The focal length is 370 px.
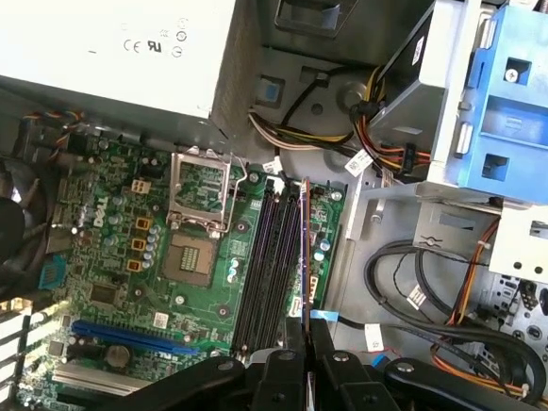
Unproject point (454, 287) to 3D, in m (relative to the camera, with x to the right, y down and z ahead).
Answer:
(0.161, 0.074, 0.326)

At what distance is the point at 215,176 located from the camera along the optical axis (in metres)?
0.32

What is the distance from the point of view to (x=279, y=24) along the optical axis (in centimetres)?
17.8

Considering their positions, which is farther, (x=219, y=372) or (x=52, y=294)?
(x=52, y=294)

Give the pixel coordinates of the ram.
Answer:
(305, 253)

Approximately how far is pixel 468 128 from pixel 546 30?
5.4cm

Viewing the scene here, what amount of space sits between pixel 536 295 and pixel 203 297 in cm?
26.3

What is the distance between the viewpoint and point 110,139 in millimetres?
322

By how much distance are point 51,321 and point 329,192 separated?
0.875 feet

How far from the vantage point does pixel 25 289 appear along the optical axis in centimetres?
25.8

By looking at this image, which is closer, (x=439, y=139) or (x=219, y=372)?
(x=219, y=372)

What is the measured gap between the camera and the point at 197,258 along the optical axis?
319 millimetres

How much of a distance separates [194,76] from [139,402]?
0.460 feet

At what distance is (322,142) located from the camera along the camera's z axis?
1.035 feet

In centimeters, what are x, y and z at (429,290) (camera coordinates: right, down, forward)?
(12.5, 6.9, 29.4)

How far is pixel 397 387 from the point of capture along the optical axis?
100 mm

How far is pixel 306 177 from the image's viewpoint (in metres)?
0.33

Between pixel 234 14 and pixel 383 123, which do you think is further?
pixel 383 123
